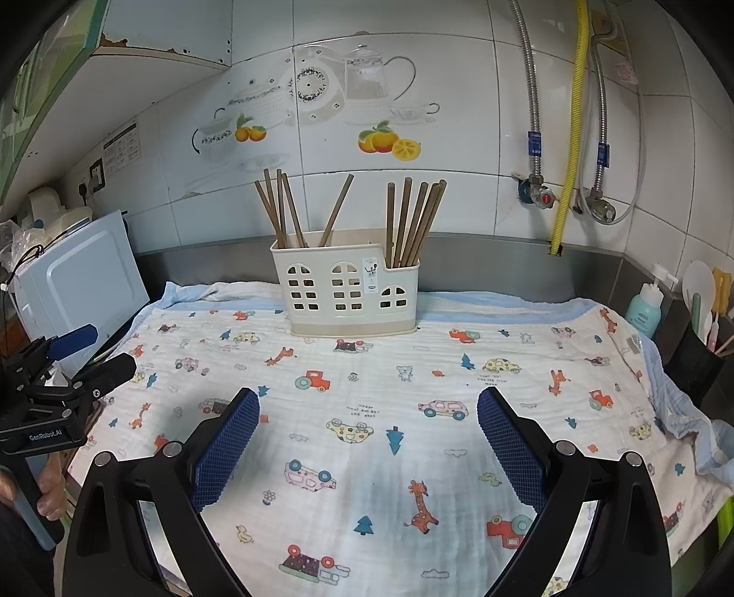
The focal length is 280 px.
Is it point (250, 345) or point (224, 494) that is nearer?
point (224, 494)

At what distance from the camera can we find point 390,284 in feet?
1.21

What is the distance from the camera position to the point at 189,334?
0.44 meters

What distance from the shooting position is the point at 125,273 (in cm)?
45.6

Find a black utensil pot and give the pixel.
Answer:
[697,353]

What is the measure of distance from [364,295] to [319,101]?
32.8 centimetres

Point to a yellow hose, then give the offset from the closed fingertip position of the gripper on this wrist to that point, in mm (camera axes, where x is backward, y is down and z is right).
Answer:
(574,137), offset (-159, -311, 328)

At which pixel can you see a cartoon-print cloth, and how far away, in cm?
(367,413), 29.8 cm

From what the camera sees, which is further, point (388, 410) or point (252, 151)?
point (252, 151)

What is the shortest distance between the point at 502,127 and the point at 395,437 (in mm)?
470

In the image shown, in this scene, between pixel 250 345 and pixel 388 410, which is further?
pixel 250 345

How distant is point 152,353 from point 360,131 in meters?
0.52

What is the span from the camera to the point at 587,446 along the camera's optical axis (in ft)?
0.71

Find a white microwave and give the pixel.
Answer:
(82, 284)

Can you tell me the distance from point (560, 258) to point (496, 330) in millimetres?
200

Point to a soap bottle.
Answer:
(645,308)

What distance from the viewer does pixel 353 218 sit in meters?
0.47

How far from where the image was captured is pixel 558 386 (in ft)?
0.97

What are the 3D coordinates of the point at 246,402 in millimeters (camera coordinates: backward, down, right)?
(-90, 32, -42)

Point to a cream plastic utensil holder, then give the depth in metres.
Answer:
(347, 291), 0.374 metres

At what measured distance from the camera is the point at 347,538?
0.18m

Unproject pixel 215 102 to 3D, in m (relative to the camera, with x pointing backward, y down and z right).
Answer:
(-0.360, -0.391, -0.279)

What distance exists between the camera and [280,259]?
35.5 cm
